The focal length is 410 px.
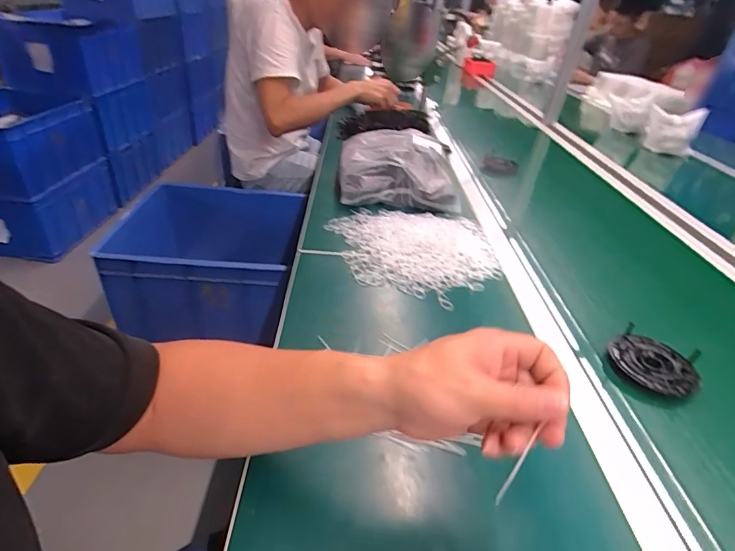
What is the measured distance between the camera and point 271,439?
0.325 m

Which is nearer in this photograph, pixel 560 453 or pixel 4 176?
pixel 560 453

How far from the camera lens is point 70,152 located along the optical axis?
1696 millimetres

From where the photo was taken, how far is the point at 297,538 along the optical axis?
0.382 metres

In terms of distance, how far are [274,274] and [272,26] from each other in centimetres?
63.0

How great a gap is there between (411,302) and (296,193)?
2.434 feet

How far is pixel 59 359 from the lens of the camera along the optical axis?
0.267 m

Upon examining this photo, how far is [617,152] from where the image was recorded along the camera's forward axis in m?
1.776

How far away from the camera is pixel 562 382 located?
0.912 feet

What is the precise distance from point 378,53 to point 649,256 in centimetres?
125.8

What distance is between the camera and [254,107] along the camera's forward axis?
1.201 meters

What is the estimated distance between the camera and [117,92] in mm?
1870

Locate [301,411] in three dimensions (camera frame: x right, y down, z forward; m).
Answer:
(-0.050, 0.102, 0.311)

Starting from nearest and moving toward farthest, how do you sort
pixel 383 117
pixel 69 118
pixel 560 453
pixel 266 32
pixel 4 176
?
1. pixel 560 453
2. pixel 266 32
3. pixel 383 117
4. pixel 4 176
5. pixel 69 118

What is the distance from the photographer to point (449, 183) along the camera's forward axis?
0.842m

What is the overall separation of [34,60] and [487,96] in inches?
86.89

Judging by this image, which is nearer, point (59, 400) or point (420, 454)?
point (59, 400)

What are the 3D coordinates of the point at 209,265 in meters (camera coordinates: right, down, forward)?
(-0.348, -0.023, 0.911)

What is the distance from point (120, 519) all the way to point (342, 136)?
1.004m

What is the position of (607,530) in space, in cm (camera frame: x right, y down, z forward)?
(20.8, 22.2, 36.0)

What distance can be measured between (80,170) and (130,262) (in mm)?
1188

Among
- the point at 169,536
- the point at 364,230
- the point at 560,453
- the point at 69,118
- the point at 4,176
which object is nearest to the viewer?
the point at 560,453

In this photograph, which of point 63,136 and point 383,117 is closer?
point 383,117
